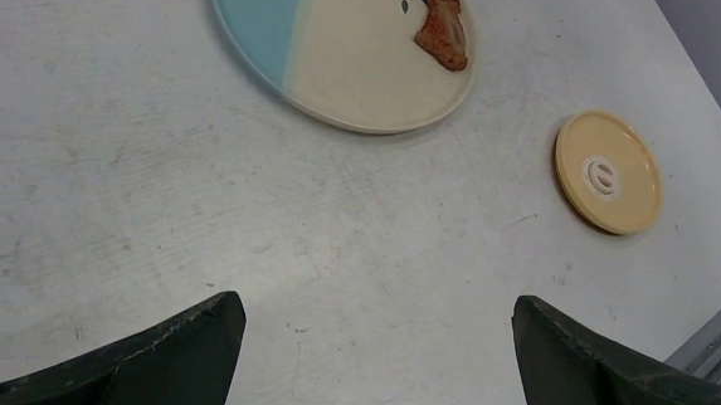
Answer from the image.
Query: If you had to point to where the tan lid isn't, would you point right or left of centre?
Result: left
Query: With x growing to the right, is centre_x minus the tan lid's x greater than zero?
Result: no
